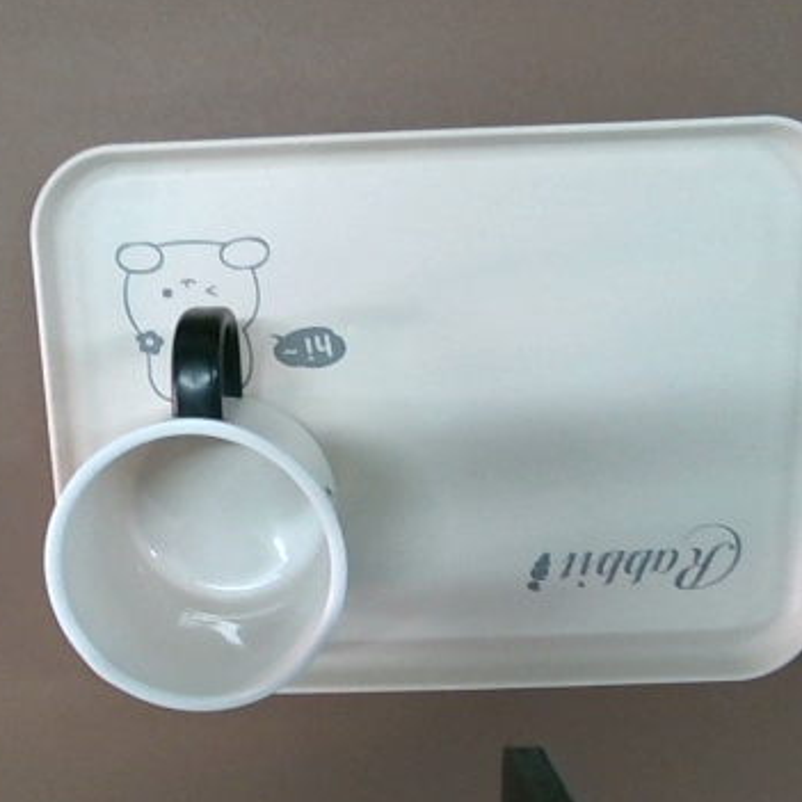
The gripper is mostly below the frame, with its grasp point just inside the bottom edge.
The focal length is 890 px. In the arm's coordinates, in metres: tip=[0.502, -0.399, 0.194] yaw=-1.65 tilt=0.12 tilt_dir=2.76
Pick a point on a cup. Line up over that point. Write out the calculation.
Cup: at (195, 544)
Spot straight below the gripper: (294, 489)
Error right in the image ~ -0.041 m
Error up in the image ~ -0.022 m
Image right, in the arm's axes = (cos(yaw), sin(yaw)) = (cos(-1.65), sin(-1.65)) = (-0.079, -0.997)
Image up, in the arm's axes = (-sin(yaw), cos(yaw)) = (0.997, -0.079)
Move = error right * image right + error up * image up = -0.041 * (-0.079, -0.997) + (-0.022) * (0.997, -0.079) = (-0.019, 0.043) m
New position = tip + move = (0.502, -0.399) + (-0.019, 0.043) = (0.483, -0.356) m
Length of the move = sqrt((-0.019)**2 + 0.043**2) = 0.047 m
Lined up before moving (within 0.02 m)? 0.047 >= 0.02, so no
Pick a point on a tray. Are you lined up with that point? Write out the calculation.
Tray: at (556, 343)
Spot straight below the gripper: (294, 489)
Error right in the image ~ 0.103 m
Error up in the image ~ 0.057 m
Image right, in the arm's axes = (cos(yaw), sin(yaw)) = (cos(-1.65), sin(-1.65)) = (-0.079, -0.997)
Image up, in the arm's axes = (-sin(yaw), cos(yaw)) = (0.997, -0.079)
Move = error right * image right + error up * image up = 0.103 * (-0.079, -0.997) + 0.057 * (0.997, -0.079) = (0.049, -0.107) m
New position = tip + move = (0.502, -0.399) + (0.049, -0.107) = (0.551, -0.506) m
Length of the move = sqrt(0.049**2 + (-0.107)**2) = 0.118 m
Lined up (within 0.02 m)? 0.118 >= 0.02, so no
